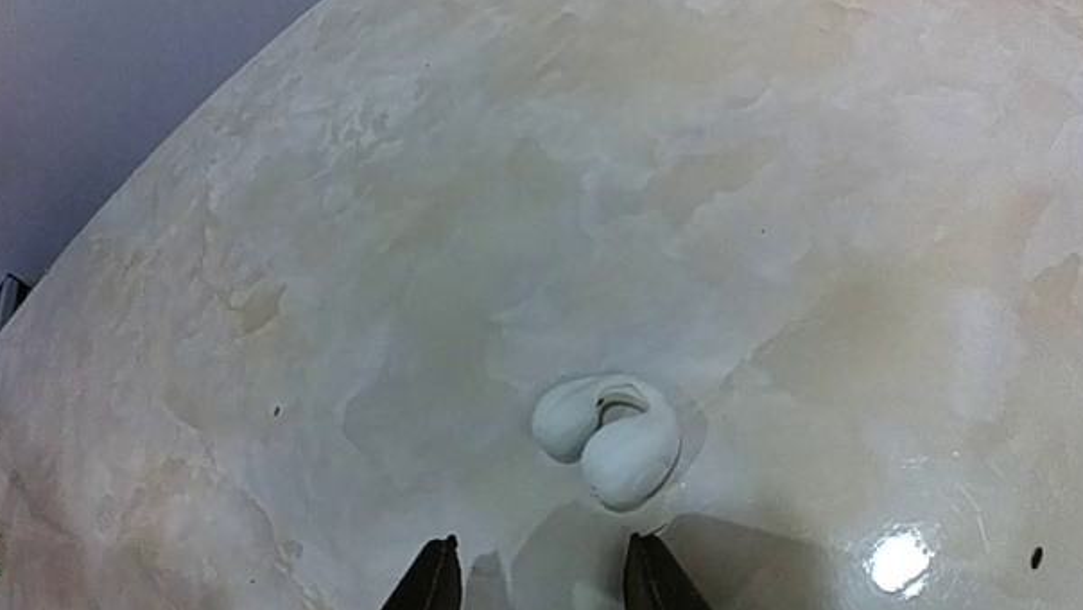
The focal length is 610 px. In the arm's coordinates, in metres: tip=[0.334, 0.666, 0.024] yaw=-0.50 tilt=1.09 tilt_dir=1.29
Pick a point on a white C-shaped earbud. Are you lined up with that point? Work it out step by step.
White C-shaped earbud: pixel (626, 458)
Where the gripper would land if it went straight down: (567, 570)
Gap right in the image ~ 0.014 m
Gap up in the image ~ 0.019 m
Image right, in the arm's axes = (cos(yaw), sin(yaw)) = (cos(-0.50), sin(-0.50)) = (0.878, -0.479)
Image up, in the arm's axes = (-sin(yaw), cos(yaw)) = (0.479, 0.878)
Move = gap right * image right + gap up * image up = 0.014 * (0.878, -0.479) + 0.019 * (0.479, 0.878) = (0.021, 0.010) m
Target = tip + move = (0.334, 0.666) + (0.021, 0.010) = (0.355, 0.676) m
Length of the move = sqrt(0.021**2 + 0.010**2) = 0.023 m
Lined up (within 0.02 m)? 0.023 >= 0.02, so no
